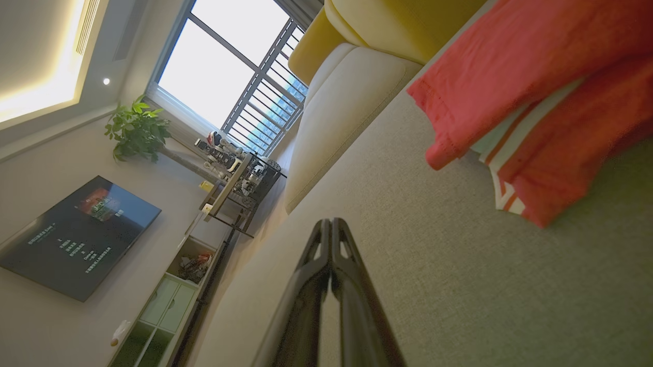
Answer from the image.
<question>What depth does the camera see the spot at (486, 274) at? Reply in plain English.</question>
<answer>Relative to the camera, the spot at (486, 274) sits at a depth of 0.151m.</answer>
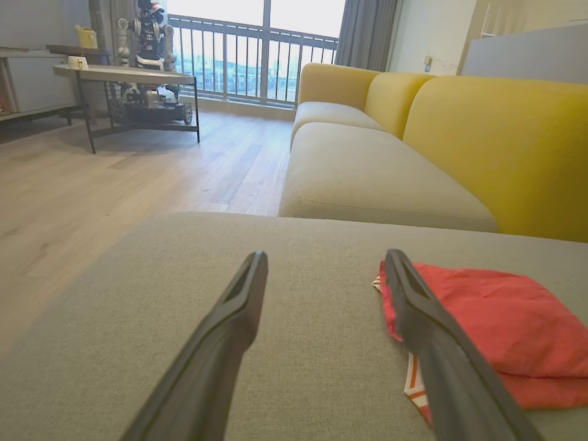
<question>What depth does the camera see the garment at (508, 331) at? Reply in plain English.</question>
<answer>Relative to the camera, the garment at (508, 331) sits at a depth of 0.242m.</answer>
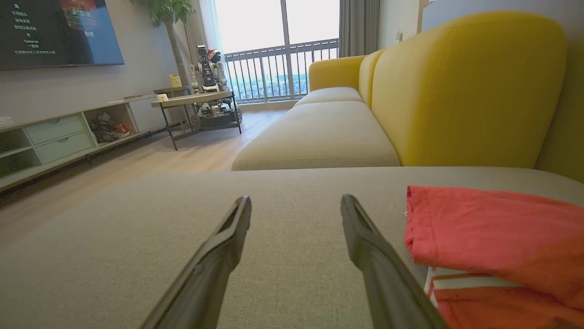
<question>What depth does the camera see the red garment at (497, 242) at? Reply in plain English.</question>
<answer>Relative to the camera, the red garment at (497, 242) sits at a depth of 0.182m.</answer>
